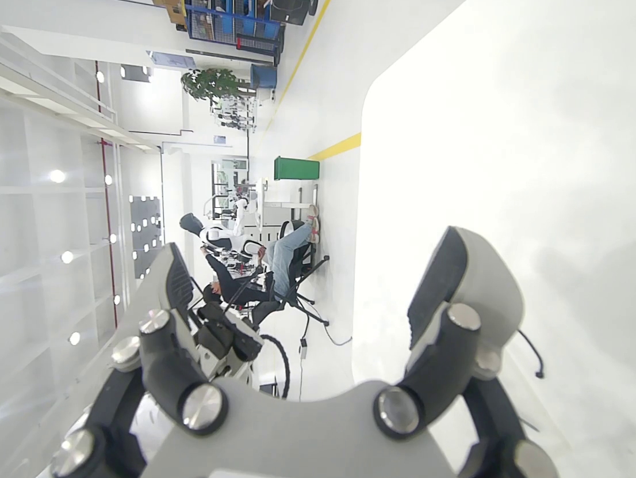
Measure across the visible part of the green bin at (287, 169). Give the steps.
Physical size ≈ 47.3 cm
Opposite edges: (274, 168), (319, 168)
Apparent size = 319 - 274 = 45 px
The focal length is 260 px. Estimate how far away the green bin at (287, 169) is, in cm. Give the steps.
Distance = focal length × physical size / apparent size = 260 × 47.3 / 45 = 273.3 cm
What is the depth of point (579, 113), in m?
0.183
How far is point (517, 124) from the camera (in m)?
0.224
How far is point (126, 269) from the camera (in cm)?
619.3
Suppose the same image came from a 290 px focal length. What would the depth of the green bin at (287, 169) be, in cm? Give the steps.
Distance = focal length × physical size / apparent size = 290 × 47.3 / 45 = 304.8 cm
